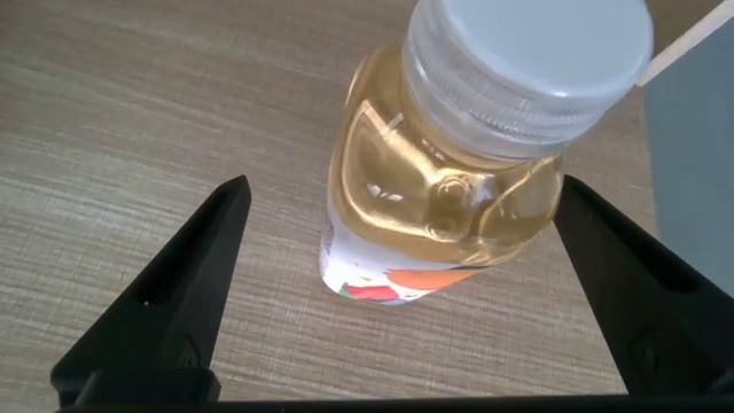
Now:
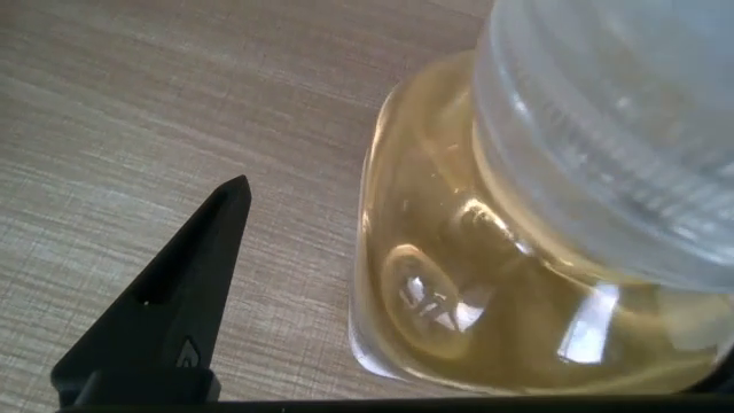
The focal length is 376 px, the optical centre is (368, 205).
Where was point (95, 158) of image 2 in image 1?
[92, 130]
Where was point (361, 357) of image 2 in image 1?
[328, 283]
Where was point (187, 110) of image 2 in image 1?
[169, 87]
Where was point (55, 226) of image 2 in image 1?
[62, 187]
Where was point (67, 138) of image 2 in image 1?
[66, 114]
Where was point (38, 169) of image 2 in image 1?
[43, 141]
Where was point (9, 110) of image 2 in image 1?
[13, 92]
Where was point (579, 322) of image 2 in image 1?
hidden
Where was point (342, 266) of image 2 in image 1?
[310, 211]
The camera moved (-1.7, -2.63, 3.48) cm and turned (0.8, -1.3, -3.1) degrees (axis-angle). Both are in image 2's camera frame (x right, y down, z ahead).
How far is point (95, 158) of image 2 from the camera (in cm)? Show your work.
Match in image 1: (92, 130)
Lens distortion: small
With the camera's turn undone = (92, 130) rotated by (-0.8, 1.3, 3.1) degrees = (110, 122)
Disparity in y = 122 - 158 = -36 px
Pixels from centre = 122 - 205 = -83 px
Depth = (focal length · move down - pixels from centre · move ahead) / disparity = (376 · (-2.63) - (-83) · 3.48) / (-36) = (-988.88 - (-288.84)) / (-36) = -700.04 / (-36) = 19.4 cm
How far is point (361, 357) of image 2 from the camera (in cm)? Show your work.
Match in image 1: (328, 283)
Lens distortion: small
With the camera's turn undone = (328, 283) rotated by (-0.8, 1.3, 3.1) degrees = (332, 286)
Disparity in y = 286 - 357 = -71 px
Pixels from centre = 286 - 205 = 81 px
Depth = (focal length · move down - pixels from centre · move ahead) / disparity = (376 · (-2.63) - 81 · 3.48) / (-71) = (-988.88 - 281.88) / (-71) = -1270.76 / (-71) = 17.9 cm
